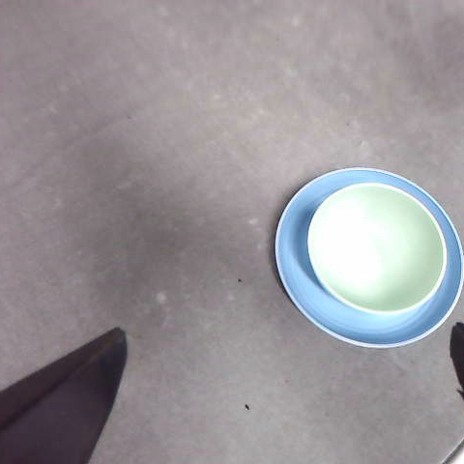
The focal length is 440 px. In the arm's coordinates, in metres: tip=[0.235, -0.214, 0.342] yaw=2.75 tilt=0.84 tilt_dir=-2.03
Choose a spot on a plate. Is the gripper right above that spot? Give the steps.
Plate: at (298, 280)
Spot straight below the gripper: (270, 424)
Gap right in the picture ≈ 0.026 m
Gap up in the picture ≈ 0.135 m
Picture right, in the arm's axes = (cos(yaw), sin(yaw)) = (cos(2.75), sin(2.75)) = (-0.924, 0.382)
Picture up, in the arm's axes = (-sin(yaw), cos(yaw)) = (-0.382, -0.924)
Move = gap right × picture right + gap up × picture up = 0.026 × (-0.924, 0.382) + 0.135 × (-0.382, -0.924) = (-0.076, -0.115) m
New position = tip + move = (0.235, -0.214) + (-0.076, -0.115) = (0.159, -0.329) m
Length of the move = √((-0.076)² + (-0.115)²) = 0.138 m
Lined up (within 0.02 m)? 0.138 ≥ 0.02, so no
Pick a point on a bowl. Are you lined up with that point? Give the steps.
Bowl: at (376, 247)
Spot straight below the gripper: (270, 424)
Gap right in the picture ≈ 0.115 m
Gap up in the picture ≈ 0.178 m
Picture right, in the arm's axes = (cos(yaw), sin(yaw)) = (cos(2.75), sin(2.75)) = (-0.924, 0.382)
Picture up, in the arm's axes = (-sin(yaw), cos(yaw)) = (-0.382, -0.924)
Move = gap right × picture right + gap up × picture up = 0.115 × (-0.924, 0.382) + 0.178 × (-0.382, -0.924) = (-0.174, -0.121) m
New position = tip + move = (0.235, -0.214) + (-0.174, -0.121) = (0.061, -0.335) m
Length of the move = √((-0.174)² + (-0.121)²) = 0.212 m
Lined up (within 0.02 m)? 0.212 ≥ 0.02, so no
